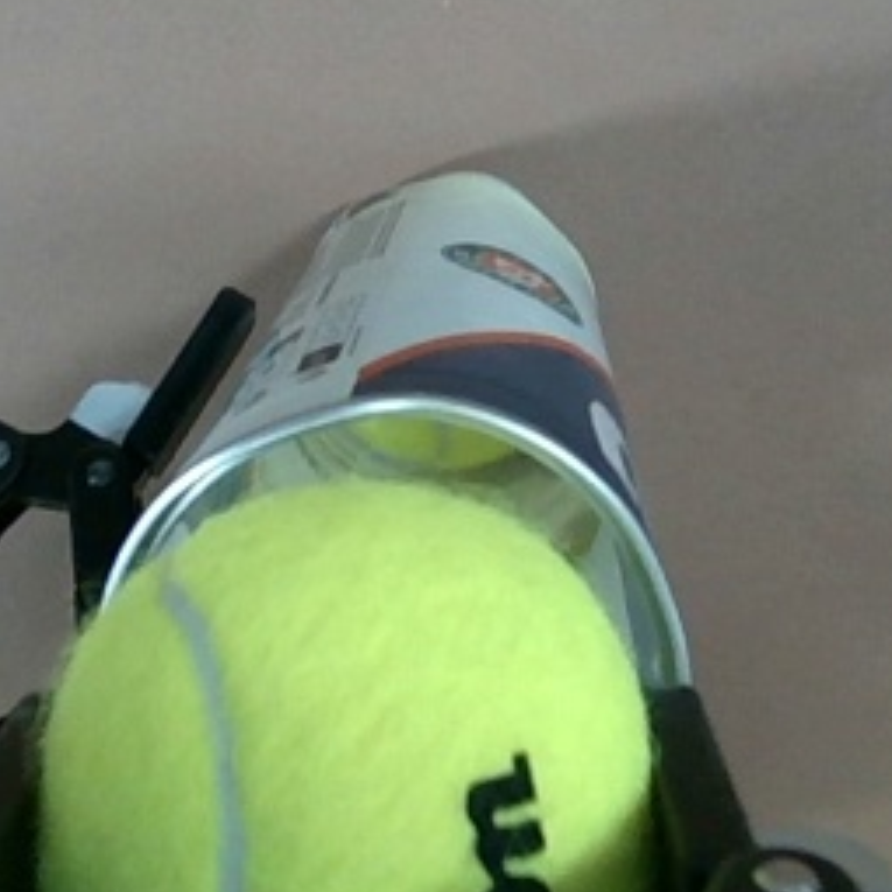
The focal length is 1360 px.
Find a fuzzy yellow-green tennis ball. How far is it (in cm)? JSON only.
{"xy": [351, 841], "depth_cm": 11.9}
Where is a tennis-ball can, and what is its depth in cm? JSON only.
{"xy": [428, 351], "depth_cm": 18.9}
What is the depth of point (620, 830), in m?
0.129
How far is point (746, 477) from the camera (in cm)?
38.0
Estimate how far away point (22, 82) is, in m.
0.361
